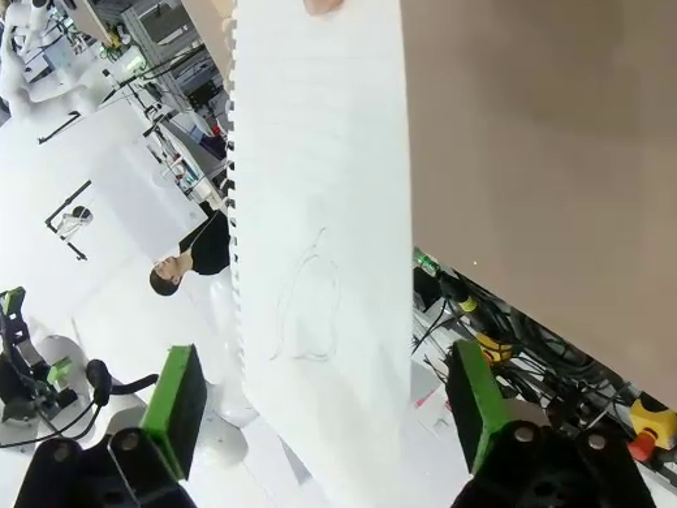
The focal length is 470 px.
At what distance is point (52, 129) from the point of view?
1899 mm

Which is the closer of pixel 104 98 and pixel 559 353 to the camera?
pixel 559 353

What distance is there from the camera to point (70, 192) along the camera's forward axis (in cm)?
227.6

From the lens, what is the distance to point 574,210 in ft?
1.002

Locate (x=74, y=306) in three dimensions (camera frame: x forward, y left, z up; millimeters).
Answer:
(2424, 1517, -306)

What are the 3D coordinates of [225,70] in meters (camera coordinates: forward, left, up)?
(0.684, 0.177, 0.282)

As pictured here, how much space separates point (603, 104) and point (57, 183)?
104.17 inches

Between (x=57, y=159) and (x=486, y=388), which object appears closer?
(x=486, y=388)

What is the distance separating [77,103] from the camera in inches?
73.08

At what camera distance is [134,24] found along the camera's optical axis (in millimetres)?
1718

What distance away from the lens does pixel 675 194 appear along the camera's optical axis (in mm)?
219

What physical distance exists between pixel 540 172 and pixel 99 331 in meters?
2.729

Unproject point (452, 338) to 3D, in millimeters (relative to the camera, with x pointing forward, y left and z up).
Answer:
(1071, -264, -197)

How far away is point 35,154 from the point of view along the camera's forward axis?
219.3 centimetres

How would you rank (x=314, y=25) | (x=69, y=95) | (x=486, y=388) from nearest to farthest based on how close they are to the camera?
1. (x=486, y=388)
2. (x=314, y=25)
3. (x=69, y=95)

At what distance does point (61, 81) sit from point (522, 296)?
2253 mm

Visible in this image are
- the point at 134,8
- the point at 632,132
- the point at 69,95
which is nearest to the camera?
the point at 632,132

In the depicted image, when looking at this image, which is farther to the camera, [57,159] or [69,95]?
[57,159]

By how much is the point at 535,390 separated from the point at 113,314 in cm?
234.9

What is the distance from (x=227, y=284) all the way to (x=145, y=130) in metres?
1.901

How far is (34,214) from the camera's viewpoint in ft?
7.359

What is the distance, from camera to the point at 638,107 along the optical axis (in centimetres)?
20.3

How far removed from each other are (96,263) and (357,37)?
2.653m
